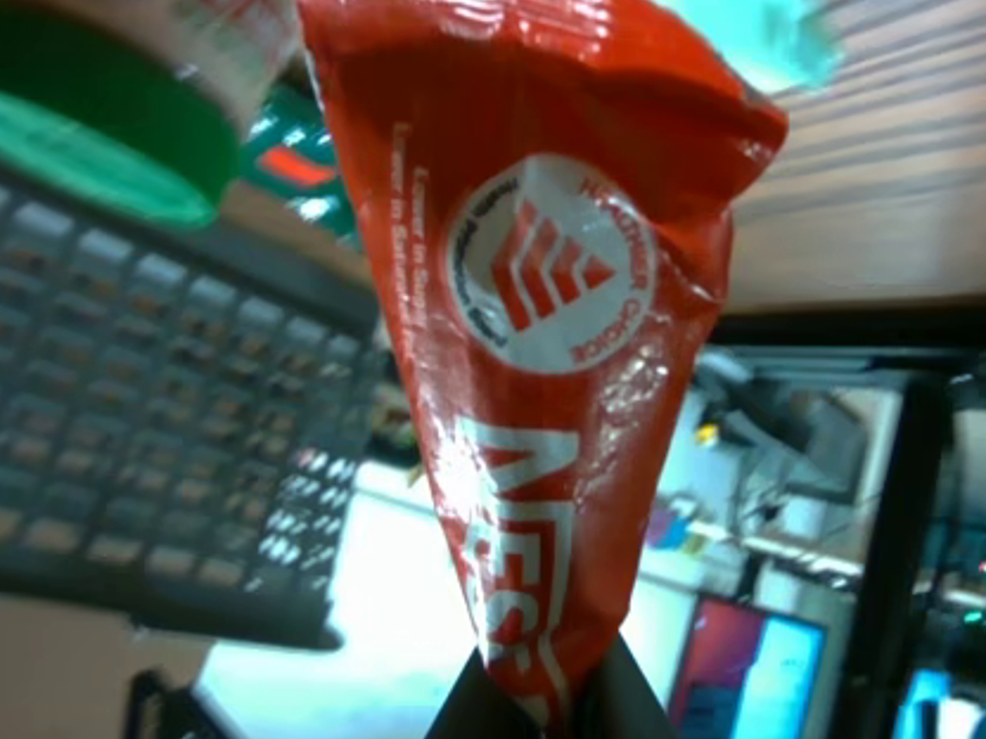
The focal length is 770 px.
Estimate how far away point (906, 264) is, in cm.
28.9
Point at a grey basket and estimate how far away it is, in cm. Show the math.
Position in the image: (91, 377)
Edges: (43, 596), (109, 221)
Size in pixels = √((109 − 43)² + (596 − 221)²) = 381 px
Actual size ≈ 23.8 cm
Distance = focal length × actual size / size in pixels = 770 × 23.8 / 381 = 48.1 cm
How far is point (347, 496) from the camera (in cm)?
59.4
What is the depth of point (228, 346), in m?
0.543
